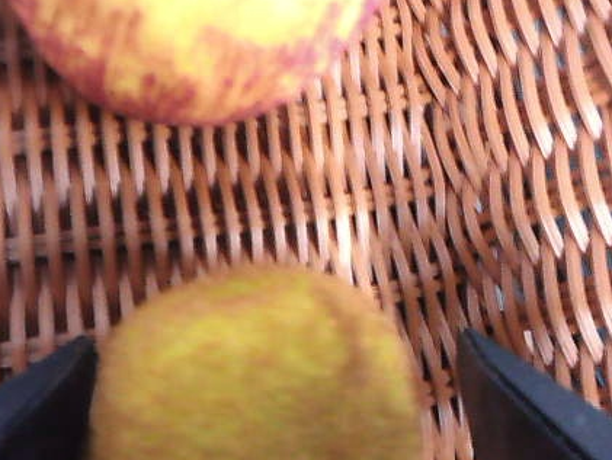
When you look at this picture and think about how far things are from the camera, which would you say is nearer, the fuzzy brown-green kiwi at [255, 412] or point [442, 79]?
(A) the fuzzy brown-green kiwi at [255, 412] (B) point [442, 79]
(A) the fuzzy brown-green kiwi at [255, 412]
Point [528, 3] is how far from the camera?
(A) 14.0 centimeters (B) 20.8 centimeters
(A) 14.0 centimeters
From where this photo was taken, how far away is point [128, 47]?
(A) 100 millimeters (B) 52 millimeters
(A) 100 millimeters
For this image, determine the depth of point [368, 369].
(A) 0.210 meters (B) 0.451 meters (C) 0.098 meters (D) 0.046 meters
(C) 0.098 meters
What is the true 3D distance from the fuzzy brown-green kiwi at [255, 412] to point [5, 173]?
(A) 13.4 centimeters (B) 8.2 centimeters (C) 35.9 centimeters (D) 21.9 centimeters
(B) 8.2 centimeters
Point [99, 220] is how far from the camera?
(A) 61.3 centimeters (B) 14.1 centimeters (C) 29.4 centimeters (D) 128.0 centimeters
(B) 14.1 centimeters
